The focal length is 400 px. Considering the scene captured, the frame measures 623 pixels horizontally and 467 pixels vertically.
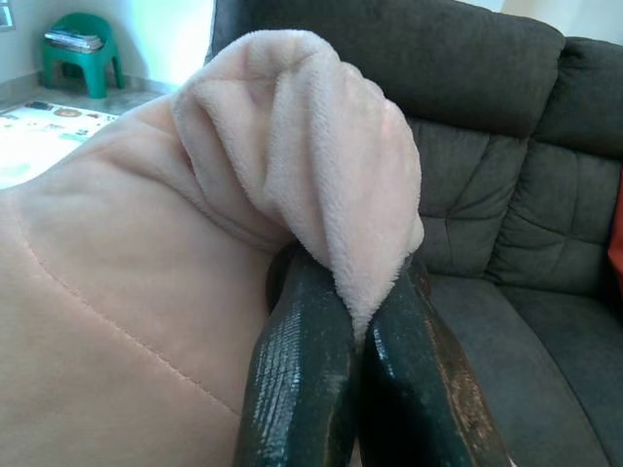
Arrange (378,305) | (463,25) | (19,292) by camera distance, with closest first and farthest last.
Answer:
(378,305), (19,292), (463,25)

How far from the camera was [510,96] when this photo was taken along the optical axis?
0.789 meters

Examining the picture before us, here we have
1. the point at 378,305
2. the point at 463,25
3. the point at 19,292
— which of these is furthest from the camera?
the point at 463,25

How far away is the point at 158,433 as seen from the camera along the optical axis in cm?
8.2

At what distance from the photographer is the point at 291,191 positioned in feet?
0.250

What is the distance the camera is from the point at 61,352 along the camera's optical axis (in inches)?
3.25

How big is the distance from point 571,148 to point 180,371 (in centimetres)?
99.3

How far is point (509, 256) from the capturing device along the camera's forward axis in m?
0.890

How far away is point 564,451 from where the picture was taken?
54.6cm

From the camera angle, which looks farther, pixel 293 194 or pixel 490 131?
pixel 490 131

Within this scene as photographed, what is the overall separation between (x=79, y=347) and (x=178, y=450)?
0.031 m

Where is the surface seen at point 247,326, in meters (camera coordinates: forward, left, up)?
(0.096, 0.016, -0.023)

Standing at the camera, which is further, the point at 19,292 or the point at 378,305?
the point at 19,292

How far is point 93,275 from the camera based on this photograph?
0.091 metres

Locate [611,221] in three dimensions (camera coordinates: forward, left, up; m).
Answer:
(0.857, -0.659, 0.023)

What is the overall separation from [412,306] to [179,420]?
0.187 feet

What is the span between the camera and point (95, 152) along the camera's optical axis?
0.108 metres

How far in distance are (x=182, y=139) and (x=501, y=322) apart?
78.9cm

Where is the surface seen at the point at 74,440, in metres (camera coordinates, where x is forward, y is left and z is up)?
(0.080, 0.048, -0.042)

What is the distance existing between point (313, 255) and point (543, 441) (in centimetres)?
64.2

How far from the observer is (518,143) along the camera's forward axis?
84.7cm

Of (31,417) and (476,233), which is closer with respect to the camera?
(31,417)

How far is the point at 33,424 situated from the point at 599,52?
1.056 meters
